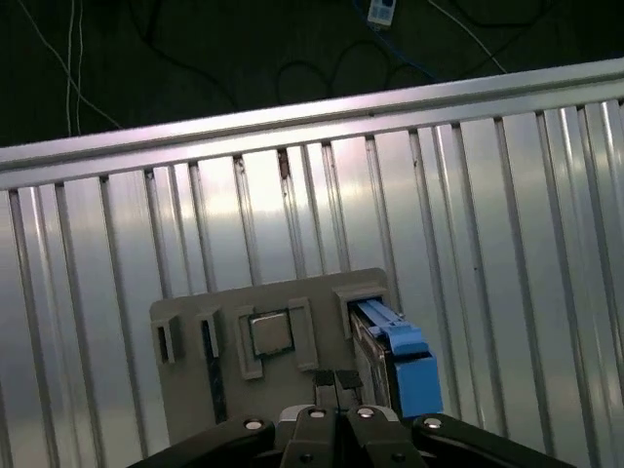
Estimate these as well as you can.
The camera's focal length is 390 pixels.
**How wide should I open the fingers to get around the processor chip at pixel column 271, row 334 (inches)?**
The processor chip at pixel column 271, row 334: about 1.3in.

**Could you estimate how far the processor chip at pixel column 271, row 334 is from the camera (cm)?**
Roughly 32.5cm from the viewpoint.

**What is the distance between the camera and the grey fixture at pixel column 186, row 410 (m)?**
Roughly 0.332m.

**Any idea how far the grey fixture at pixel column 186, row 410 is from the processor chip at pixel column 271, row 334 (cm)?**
~10.1cm

